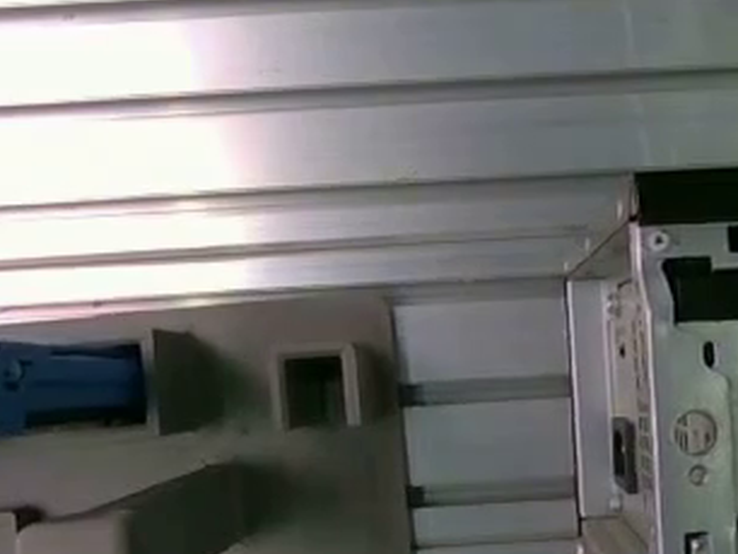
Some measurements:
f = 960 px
What's the depth of point x=560, y=470 in this frame?
Options: 518 mm | 1057 mm | 740 mm | 363 mm
363 mm

Please tell me the depth of point x=177, y=239 as seen from the camera.
Options: 390 mm | 205 mm | 107 mm | 56 mm
390 mm

Estimate the camera's range to point x=664, y=63.
Options: 199 mm | 57 mm | 106 mm | 373 mm
373 mm

Camera distance of point x=616, y=66?
Options: 375 mm | 578 mm
375 mm

In three-dimensional space, how far apart are point x=616, y=66 and point x=172, y=475?
Options: 236 mm | 120 mm
236 mm

